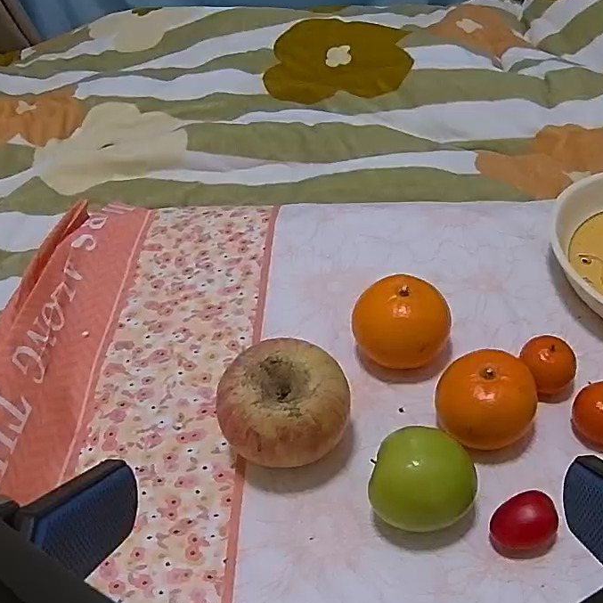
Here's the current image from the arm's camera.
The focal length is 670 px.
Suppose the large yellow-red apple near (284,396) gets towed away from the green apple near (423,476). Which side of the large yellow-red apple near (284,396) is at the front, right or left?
Left.
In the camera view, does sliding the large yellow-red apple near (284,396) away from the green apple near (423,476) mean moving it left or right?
Left.
